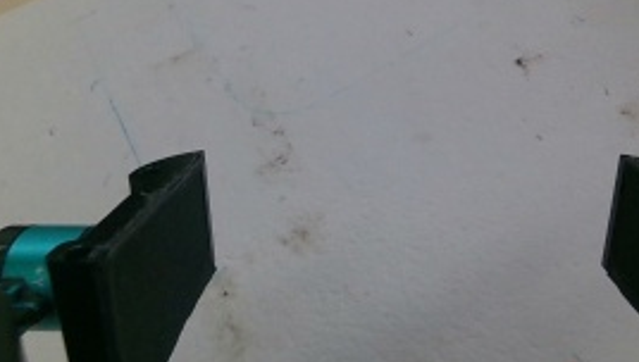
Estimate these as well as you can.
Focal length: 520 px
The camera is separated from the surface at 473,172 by 8 inches.
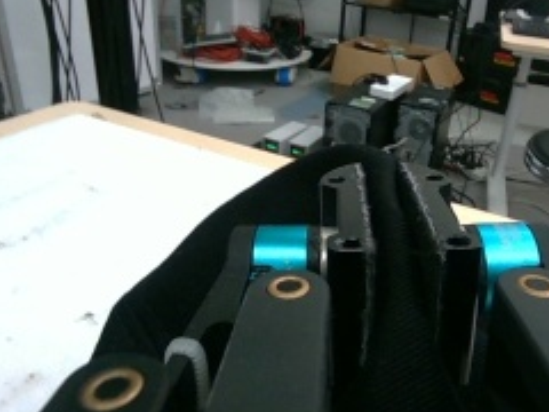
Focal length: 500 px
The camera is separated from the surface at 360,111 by 60 inches.
